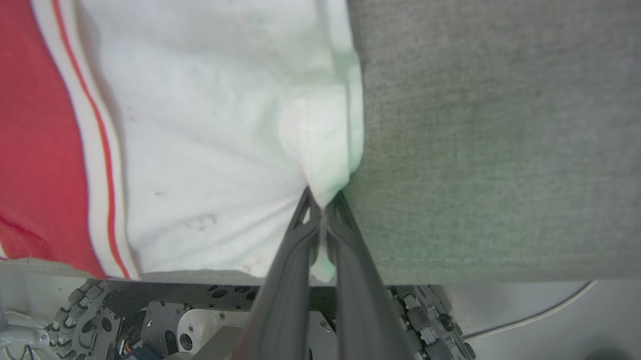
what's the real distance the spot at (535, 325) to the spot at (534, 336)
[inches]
1.0 inches
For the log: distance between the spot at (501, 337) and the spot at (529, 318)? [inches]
2.1 inches
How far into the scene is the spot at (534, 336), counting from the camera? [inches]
13.9 inches
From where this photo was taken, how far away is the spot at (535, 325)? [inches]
13.5 inches
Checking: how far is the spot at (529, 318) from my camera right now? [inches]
13.6 inches
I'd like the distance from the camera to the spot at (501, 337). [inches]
14.4 inches
